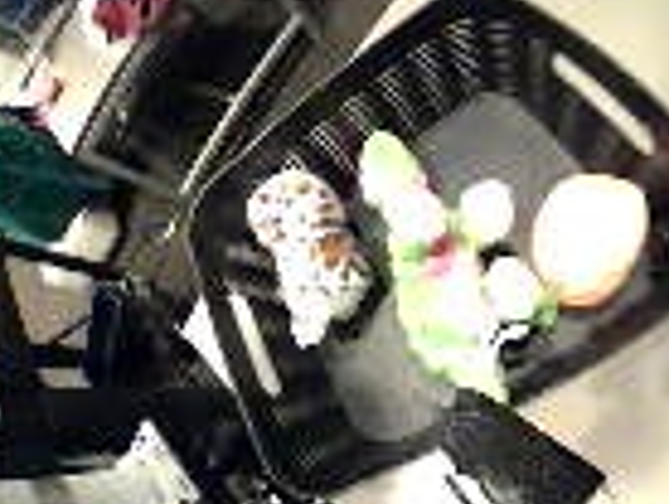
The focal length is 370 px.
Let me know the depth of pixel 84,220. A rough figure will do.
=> 1.8 meters
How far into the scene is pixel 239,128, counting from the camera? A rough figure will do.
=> 1.7 meters
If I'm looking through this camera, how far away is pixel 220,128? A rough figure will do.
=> 1.5 meters
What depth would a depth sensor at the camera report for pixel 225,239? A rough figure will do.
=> 0.4 meters
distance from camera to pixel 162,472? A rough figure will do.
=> 0.4 meters
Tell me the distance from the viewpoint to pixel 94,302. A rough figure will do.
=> 1.3 meters
